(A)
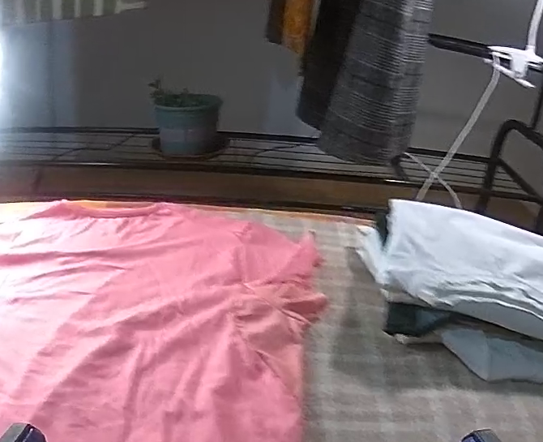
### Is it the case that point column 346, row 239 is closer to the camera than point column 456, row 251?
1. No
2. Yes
1.

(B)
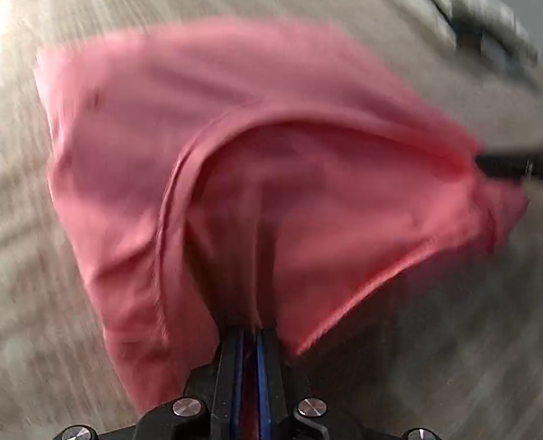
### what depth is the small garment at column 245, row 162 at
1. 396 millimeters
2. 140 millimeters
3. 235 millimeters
2.

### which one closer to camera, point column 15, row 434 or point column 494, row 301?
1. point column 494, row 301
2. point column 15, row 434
2.

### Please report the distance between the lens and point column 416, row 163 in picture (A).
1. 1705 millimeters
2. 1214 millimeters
2.

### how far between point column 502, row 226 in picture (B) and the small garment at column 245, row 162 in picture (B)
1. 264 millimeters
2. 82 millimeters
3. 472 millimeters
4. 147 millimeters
4.

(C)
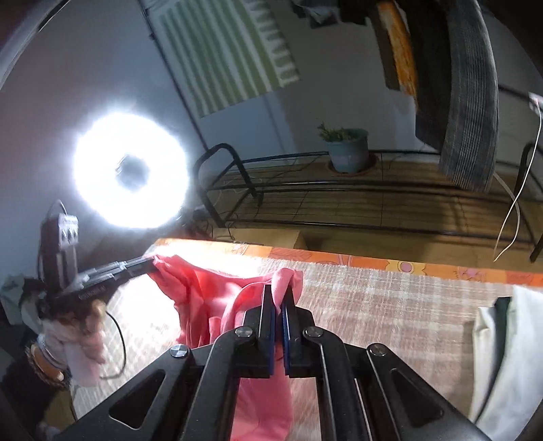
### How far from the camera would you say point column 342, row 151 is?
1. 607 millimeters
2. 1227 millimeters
1.

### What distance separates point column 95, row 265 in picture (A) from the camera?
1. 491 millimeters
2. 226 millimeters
1.

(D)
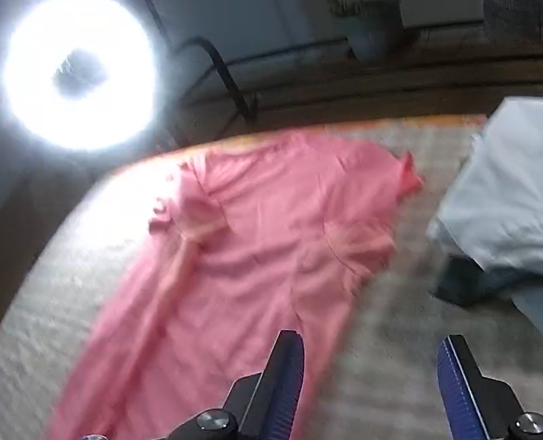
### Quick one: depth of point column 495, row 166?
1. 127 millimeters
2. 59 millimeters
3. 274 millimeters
3.

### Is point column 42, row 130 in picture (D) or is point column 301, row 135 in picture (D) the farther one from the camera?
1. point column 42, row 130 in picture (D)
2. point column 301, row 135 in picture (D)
1.

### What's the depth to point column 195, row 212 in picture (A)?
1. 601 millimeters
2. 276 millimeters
1.

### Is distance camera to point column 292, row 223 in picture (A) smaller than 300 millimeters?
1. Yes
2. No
2.

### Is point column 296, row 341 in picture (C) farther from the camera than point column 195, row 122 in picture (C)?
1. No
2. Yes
1.

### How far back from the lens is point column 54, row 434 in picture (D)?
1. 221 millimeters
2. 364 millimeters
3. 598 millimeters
2.

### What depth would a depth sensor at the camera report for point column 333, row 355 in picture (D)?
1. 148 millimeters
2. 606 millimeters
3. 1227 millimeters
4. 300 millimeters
4.

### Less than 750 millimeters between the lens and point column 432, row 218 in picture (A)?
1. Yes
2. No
1.

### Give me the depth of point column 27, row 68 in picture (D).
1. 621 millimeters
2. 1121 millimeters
1.

